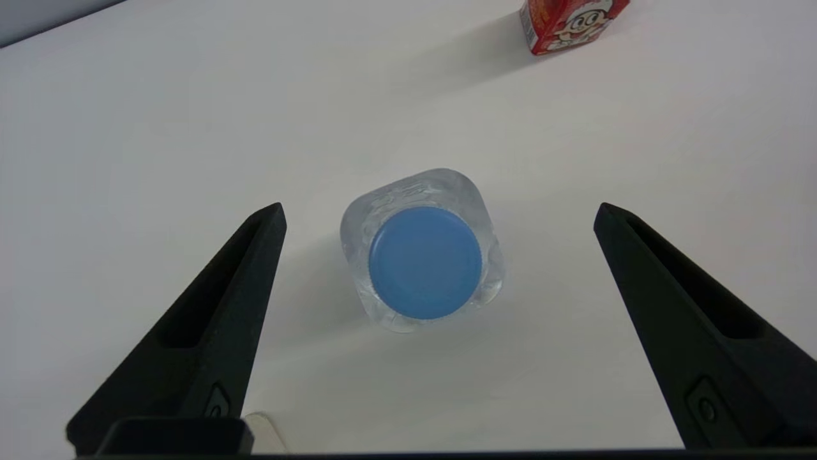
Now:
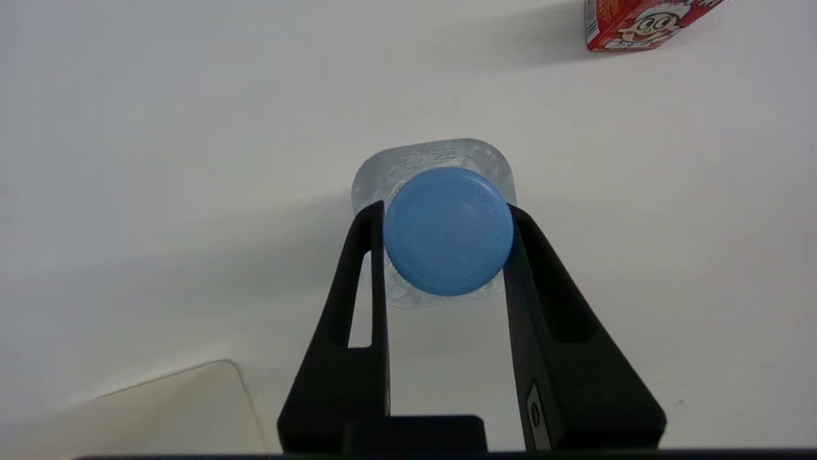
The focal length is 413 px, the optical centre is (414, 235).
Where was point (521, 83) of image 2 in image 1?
[478, 98]
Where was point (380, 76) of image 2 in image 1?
[347, 120]
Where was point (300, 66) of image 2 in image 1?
[272, 126]
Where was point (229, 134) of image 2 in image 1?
[219, 203]
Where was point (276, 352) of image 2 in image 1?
[303, 397]
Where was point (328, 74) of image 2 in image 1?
[299, 128]
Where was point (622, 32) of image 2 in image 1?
[558, 34]
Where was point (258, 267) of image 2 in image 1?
[271, 320]
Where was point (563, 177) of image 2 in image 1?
[536, 175]
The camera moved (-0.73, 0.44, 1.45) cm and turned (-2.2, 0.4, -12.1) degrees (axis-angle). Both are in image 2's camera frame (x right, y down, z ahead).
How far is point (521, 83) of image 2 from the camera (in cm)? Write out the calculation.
Match in image 1: (478, 98)
Lens distortion: small
Corrected for the turn = (478, 98) rotated by (2.2, -0.4, 12.1) degrees = (505, 97)
Shift in x = 505 - 521 = -16 px
Pixels from centre = 505 - 414 = 91 px
Depth = (focal length × move right - pixels from centre × move ahead) / shift = (413 × (-0.73) - 91 × 1.45) / (-16) = (-301.49 - 131.95) / (-16) = -433.44 / (-16) = 27.1 cm
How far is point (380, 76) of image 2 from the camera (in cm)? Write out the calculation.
Match in image 1: (347, 120)
Lens distortion: small
Corrected for the turn = (347, 120) rotated by (2.2, -0.4, 12.1) degrees = (371, 91)
Shift in y = 91 - 76 = 15 px
Pixels from centre = 91 - 235 = -144 px
Depth = (focal length × move down - pixels from centre × move ahead) / shift = (413 × 0.44 - (-144) × 1.45) / 15 = (181.72 - (-208.8)) / 15 = 390.52 / 15 = 26.0 cm
